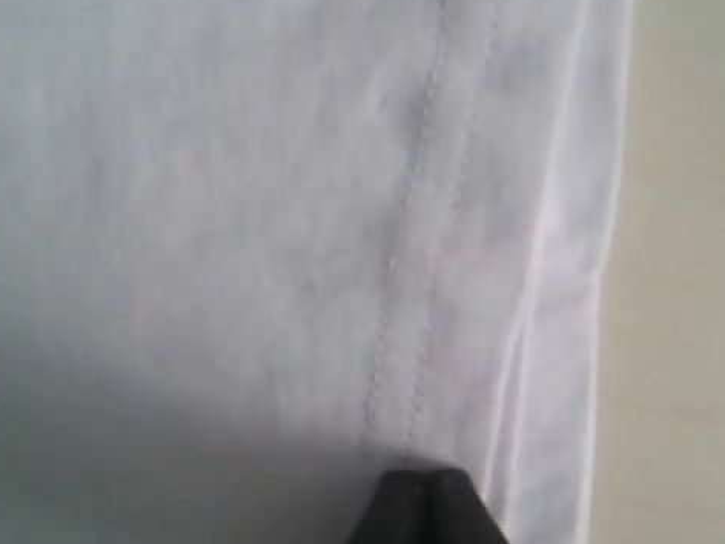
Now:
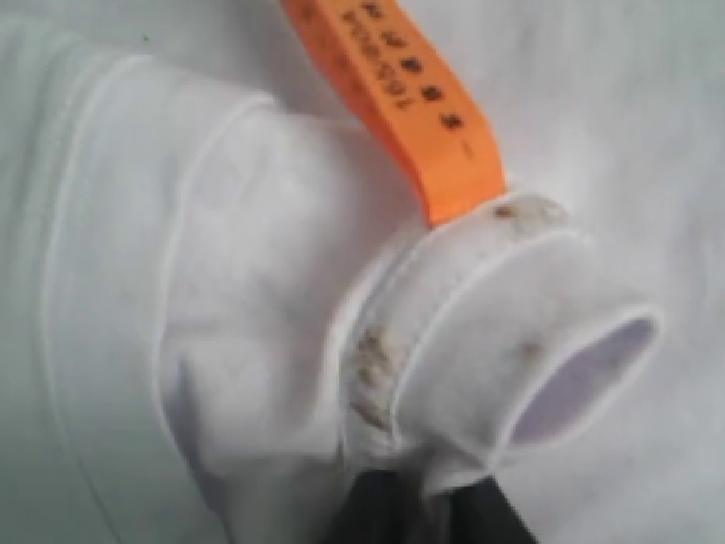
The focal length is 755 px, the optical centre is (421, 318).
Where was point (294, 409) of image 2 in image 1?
out of view
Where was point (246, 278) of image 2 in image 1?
out of view
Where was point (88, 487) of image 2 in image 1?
out of view
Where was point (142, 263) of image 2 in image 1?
out of view
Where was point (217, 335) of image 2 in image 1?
out of view
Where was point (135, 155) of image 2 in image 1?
out of view
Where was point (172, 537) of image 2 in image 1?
out of view
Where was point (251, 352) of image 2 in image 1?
out of view
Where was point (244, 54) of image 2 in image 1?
out of view
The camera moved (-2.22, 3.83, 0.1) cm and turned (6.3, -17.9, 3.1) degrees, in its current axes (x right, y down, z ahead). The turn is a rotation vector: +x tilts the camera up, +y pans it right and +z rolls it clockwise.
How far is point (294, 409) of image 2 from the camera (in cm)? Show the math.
Same point in image 1: out of view, so can't triangulate
Estimated depth: about 11.7 cm
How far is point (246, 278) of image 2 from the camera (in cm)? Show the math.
Same point in image 1: out of view, so can't triangulate
Estimated depth: about 12.5 cm
